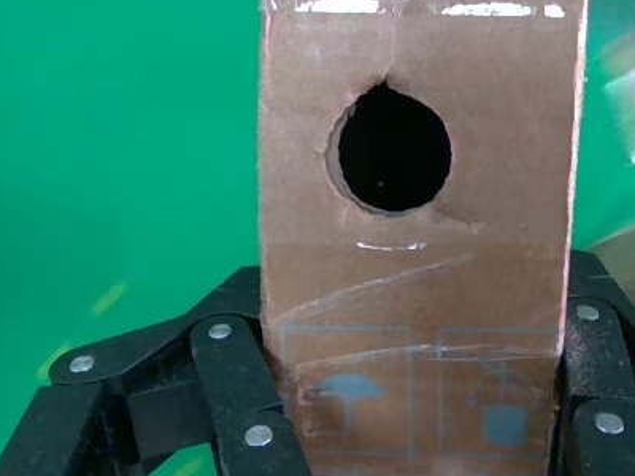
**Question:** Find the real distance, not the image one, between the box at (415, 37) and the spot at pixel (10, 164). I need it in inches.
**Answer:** 16.7 inches

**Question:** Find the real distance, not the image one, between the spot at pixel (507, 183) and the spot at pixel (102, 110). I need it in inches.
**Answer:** 15.7 inches

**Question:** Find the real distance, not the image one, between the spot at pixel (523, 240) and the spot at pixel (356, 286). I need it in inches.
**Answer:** 1.1 inches

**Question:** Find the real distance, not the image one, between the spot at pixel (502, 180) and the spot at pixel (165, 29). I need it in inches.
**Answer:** 15.5 inches

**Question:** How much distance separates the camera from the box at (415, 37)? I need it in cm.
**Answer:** 10.0 centimetres

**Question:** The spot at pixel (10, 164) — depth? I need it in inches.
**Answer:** 18.4 inches

